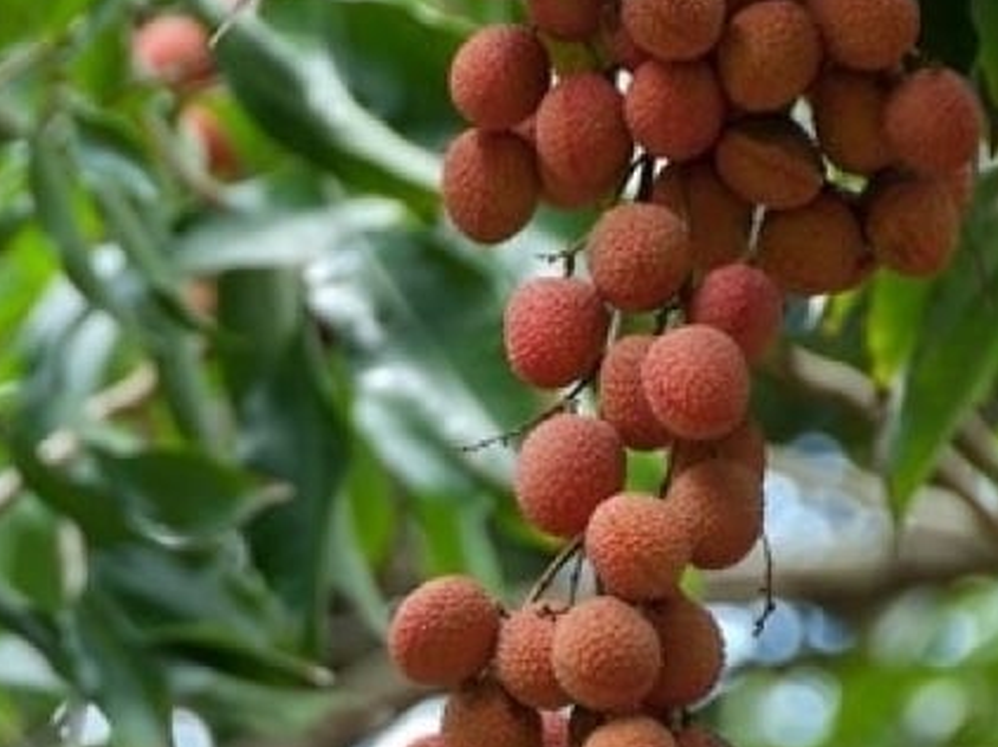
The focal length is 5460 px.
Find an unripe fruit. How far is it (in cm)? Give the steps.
Location: (582, 138)
Endpoints: (580, 74), (585, 202)
Size in pixels = √((585 − 580)² + (202 − 74)²) = 128 px
Actual size ≈ 3.0 cm
Distance from the camera = focal length × actual size ÷ size in pixels = 5460 × 3.0 ÷ 128 = 128.0 cm
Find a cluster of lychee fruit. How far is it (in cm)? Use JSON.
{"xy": [663, 291], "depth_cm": 126.8}
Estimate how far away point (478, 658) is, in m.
1.256
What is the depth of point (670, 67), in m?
1.269
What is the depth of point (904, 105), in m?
1.288
